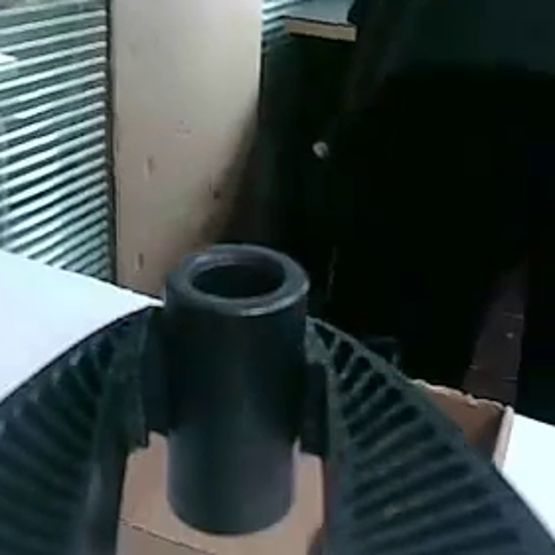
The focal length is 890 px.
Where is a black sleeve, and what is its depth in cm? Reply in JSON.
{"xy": [236, 386], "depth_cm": 13.1}
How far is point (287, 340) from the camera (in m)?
0.13
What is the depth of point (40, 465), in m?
0.10
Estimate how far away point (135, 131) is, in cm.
123.2
